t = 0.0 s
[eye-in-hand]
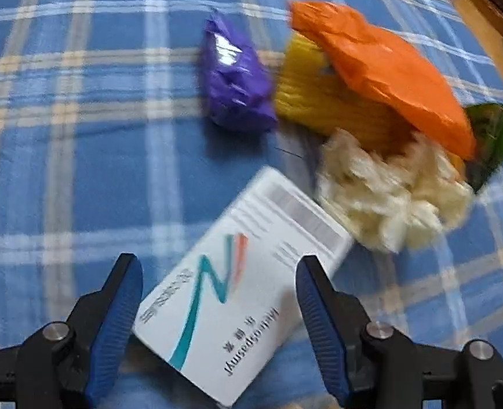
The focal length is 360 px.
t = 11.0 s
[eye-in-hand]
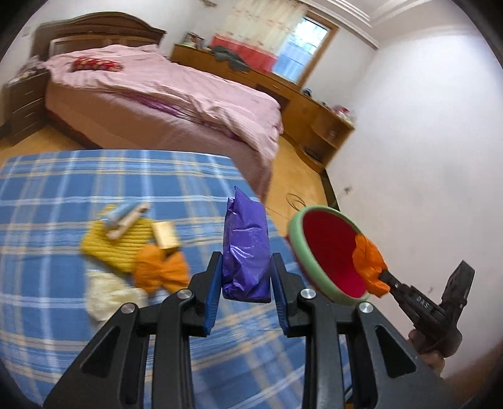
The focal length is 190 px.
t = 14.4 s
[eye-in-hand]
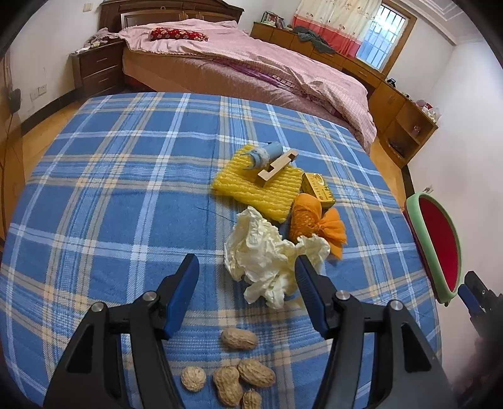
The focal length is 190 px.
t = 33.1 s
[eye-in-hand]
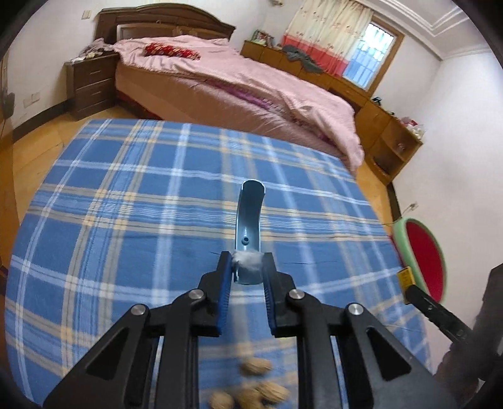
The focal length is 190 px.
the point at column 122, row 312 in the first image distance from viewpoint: 4 inches
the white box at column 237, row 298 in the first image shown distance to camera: 5 inches
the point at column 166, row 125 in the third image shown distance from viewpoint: 9 inches
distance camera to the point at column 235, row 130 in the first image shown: 7 inches
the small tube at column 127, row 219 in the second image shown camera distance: 8 inches
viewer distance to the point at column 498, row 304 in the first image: 7 inches
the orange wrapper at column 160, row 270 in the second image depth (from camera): 7 inches
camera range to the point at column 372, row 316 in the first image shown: 6 inches
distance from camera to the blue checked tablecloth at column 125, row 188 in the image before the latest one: 6 inches
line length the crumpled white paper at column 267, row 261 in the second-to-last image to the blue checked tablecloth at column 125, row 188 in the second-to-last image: 6 inches
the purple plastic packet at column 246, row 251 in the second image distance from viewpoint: 4 inches
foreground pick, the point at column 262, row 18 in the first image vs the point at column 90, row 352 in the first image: the point at column 90, row 352 in the first image
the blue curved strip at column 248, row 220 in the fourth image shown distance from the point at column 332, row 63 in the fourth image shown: 137 inches
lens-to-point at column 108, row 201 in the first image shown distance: 6 inches
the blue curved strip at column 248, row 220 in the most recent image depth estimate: 5 inches
